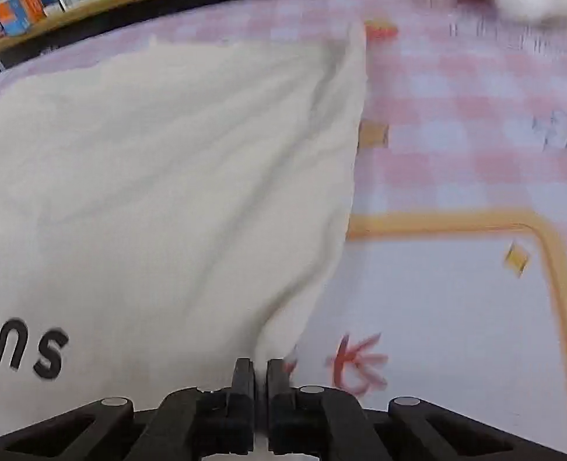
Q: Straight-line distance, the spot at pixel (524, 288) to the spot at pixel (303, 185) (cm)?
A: 12 centimeters
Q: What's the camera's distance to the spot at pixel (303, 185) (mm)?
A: 227 millimeters
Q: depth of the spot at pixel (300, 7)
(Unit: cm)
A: 39 centimeters
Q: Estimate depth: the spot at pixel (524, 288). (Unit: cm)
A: 17 centimeters
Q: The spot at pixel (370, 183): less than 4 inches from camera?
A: No
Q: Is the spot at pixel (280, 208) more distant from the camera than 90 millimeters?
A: Yes
